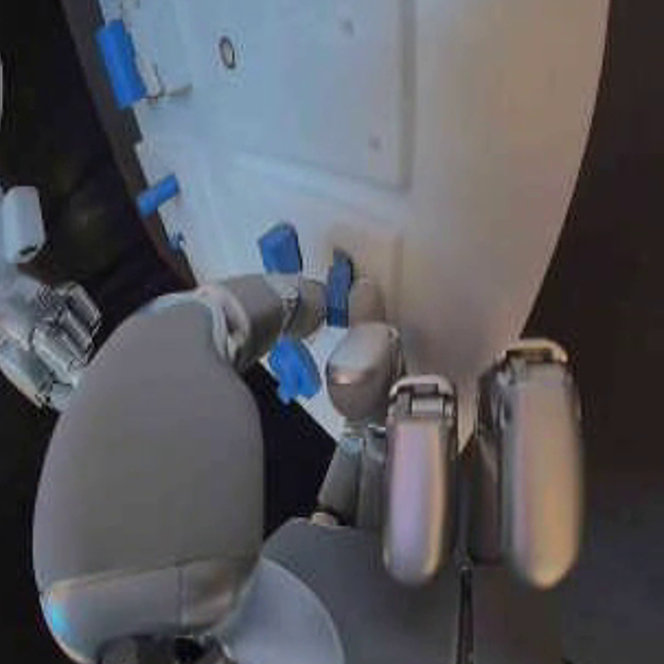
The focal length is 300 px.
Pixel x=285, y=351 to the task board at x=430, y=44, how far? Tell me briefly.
I get 18.3 centimetres.
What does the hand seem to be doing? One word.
Grasping
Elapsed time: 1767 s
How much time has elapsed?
The elapsed time is 1767 seconds.
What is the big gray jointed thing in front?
A robotic hand
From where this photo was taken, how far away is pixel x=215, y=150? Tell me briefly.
Somewhere near 16.4 centimetres.
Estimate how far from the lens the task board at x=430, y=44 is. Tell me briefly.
I'd estimate 6.4 centimetres.
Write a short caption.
A gray robot hand reaches for small blue pieces by a pale, curved-edged surface.
